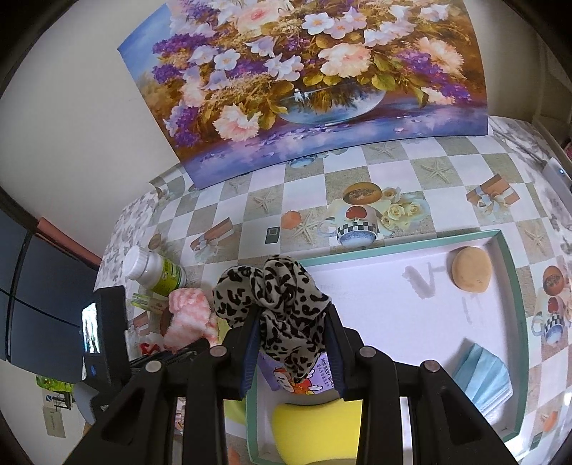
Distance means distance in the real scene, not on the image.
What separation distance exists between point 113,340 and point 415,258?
0.290 metres

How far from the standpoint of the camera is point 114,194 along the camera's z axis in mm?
585

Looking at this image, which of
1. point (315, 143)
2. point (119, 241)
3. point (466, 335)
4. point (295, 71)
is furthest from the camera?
point (119, 241)

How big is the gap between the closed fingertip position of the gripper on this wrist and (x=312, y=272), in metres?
0.121

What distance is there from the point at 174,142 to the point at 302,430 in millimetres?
480

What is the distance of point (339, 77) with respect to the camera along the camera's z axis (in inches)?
9.24

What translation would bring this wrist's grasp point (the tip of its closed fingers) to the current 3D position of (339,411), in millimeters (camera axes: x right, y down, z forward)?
(42, 101, 21)

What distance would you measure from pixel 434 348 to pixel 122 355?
273 millimetres

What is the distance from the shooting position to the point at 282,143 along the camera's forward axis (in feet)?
1.090

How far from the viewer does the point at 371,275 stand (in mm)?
223

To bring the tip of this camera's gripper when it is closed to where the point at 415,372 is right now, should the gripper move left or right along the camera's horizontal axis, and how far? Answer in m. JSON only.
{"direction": "right", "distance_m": 0.047}

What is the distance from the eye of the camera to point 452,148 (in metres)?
0.242

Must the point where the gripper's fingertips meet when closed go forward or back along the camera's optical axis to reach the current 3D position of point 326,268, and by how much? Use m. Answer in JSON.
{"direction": "forward", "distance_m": 0.110}

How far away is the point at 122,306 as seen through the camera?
0.134m

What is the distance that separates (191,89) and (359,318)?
0.415 m

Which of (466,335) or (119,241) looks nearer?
(466,335)

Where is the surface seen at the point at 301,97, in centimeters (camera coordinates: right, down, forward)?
(1.7, -23.0, 26.8)

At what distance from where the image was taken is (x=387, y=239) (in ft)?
0.769

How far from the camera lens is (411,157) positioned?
0.868ft

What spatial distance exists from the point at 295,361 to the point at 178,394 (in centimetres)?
6.8

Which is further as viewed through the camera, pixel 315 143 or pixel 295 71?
pixel 315 143

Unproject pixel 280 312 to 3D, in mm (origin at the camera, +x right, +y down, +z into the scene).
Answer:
(-5, 30, 107)

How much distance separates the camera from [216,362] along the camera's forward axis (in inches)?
2.74

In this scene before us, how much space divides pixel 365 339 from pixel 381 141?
29.1 cm

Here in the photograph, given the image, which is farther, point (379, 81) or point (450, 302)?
point (379, 81)

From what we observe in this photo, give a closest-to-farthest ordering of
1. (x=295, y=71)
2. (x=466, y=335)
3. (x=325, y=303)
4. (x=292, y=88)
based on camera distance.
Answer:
(x=325, y=303) → (x=466, y=335) → (x=295, y=71) → (x=292, y=88)

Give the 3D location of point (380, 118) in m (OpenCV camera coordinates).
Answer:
(0.138, -0.204, 0.270)
